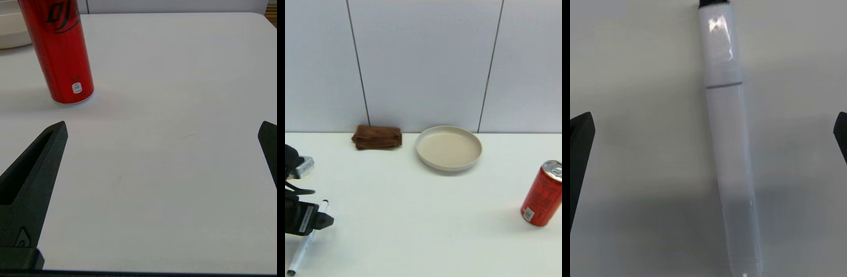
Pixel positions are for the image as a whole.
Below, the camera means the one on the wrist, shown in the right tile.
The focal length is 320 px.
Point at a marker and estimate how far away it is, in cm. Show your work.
Location: (729, 152)
Endpoints: (713, 150), (749, 146)
Size in the image = √((749 - 713)² + (150 - 146)²) = 36 px
Real size ≈ 1.7 cm
Depth = focal length × real size / size in the image = 320 × 1.7 / 36 = 15.1 cm
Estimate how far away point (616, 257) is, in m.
0.16
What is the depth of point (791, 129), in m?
0.15
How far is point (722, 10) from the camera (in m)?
0.13
